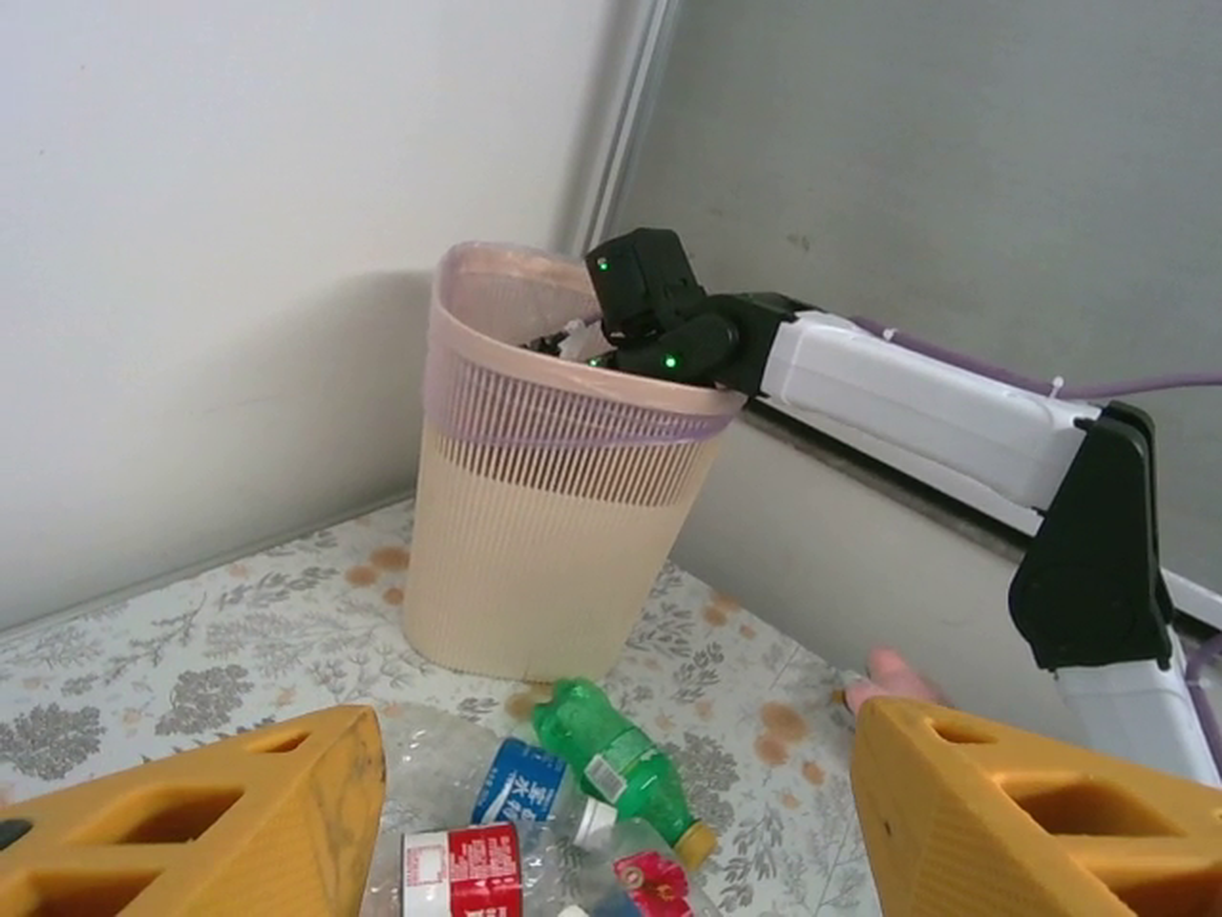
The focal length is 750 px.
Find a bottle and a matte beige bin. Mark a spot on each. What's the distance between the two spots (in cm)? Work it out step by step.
Bottle: at (617, 759), depth: about 52.5 cm
Matte beige bin: at (562, 469), depth: about 52.2 cm
Offset across the image: about 20.7 cm
Depth offset = 52.5 - 52.2 = 0.3 cm
Total distance = sqrt(offset across the image^2 + depth offset^2) = sqrt(20.7^2 + 0.3^2) = 20.7 cm
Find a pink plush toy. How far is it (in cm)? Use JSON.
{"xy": [892, 679], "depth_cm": 65.9}
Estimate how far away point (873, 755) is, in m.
0.09
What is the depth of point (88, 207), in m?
0.49
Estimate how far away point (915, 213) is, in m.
0.74
